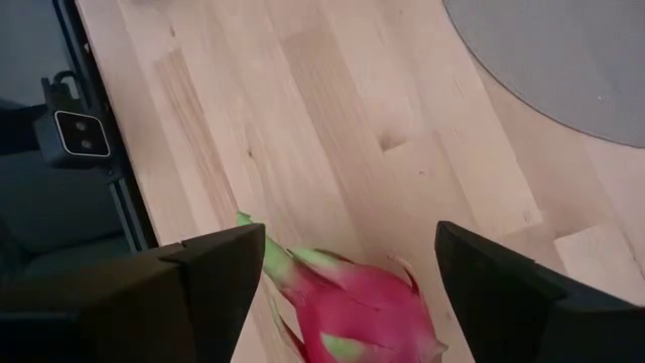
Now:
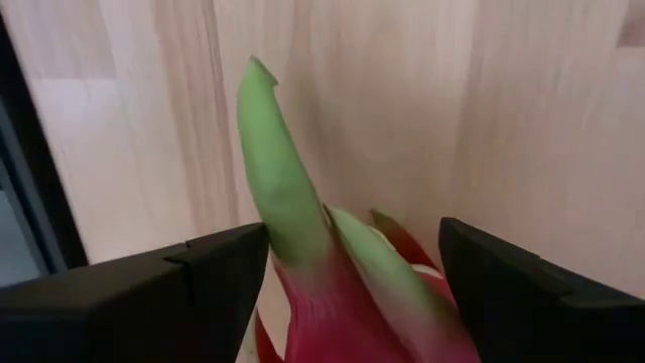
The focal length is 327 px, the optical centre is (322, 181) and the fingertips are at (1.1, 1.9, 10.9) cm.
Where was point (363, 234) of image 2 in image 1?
[312, 251]
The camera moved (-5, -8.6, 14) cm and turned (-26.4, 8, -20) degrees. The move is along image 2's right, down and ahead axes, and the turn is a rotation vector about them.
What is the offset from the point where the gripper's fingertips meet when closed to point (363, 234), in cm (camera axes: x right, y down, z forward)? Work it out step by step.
In image 1: (312, 251)
Lens distortion: small
Corrected for the turn = (312, 251) rotated by (26.4, -8, 20) degrees = (268, 84)
Shift in y = 84 - 234 = -150 px
Pixels from centre = 84 - 181 = -97 px
Depth = (focal length * move down - pixels from centre * move ahead) / shift = (327 * (-8.6) - (-97) * 14) / (-150) = (-2812.2 - (-1358)) / (-150) = -1454.2 / (-150) = 9.7 cm
Right of the camera = (x - centre x) * depth / focal length = (363 - 322) * 9.7 / 327 = 1.2 cm
Down from the camera = (y - centre y) * depth / focal length = (234 - 181) * 9.7 / 327 = 1.6 cm
From the fingertips = (right, down, depth) - fingertips = (1.2, 1.6, 9.7) - (1.1, 1.9, 10.9) = (0.1, -0.3, -1.2) cm
Is that point where the fingertips would close? yes
